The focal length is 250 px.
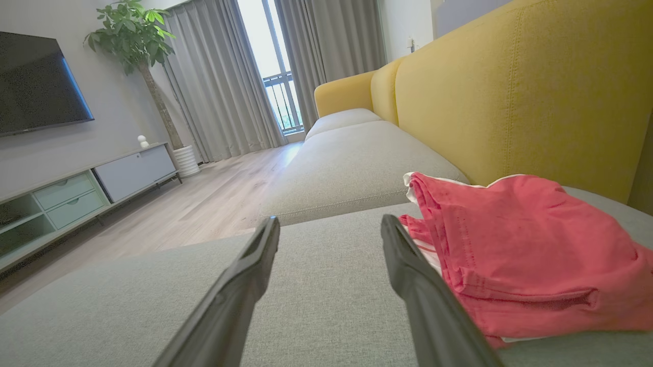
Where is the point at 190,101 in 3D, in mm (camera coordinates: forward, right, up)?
(3584, -1975, 1472)

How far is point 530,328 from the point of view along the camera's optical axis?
0.557 ft

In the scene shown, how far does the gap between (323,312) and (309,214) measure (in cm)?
37.6

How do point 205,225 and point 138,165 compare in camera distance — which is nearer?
point 205,225

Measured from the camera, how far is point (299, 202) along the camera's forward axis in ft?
2.084

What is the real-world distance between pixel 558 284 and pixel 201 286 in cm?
37.4

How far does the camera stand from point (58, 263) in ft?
5.071

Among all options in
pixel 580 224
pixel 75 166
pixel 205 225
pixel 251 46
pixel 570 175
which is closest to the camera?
pixel 580 224

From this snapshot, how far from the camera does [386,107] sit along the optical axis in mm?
1708

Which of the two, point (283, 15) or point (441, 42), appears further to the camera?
point (283, 15)

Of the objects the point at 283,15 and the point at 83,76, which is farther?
the point at 283,15

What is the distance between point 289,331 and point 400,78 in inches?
54.38

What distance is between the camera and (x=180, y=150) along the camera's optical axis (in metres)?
3.047

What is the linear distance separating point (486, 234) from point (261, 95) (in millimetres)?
3783

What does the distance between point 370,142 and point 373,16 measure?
115.65 inches

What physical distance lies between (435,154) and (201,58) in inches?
148.30

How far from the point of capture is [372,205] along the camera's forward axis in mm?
591

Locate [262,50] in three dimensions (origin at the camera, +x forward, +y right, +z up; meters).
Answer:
(3.410, -0.885, 2.106)

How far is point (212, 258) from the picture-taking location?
1.321ft

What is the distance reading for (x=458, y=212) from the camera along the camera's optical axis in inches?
8.49

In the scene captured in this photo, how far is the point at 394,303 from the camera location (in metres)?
0.239

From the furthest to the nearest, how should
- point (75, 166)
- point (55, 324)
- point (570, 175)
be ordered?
1. point (75, 166)
2. point (570, 175)
3. point (55, 324)

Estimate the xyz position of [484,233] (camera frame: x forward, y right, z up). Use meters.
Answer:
(0.207, 0.131, -0.025)
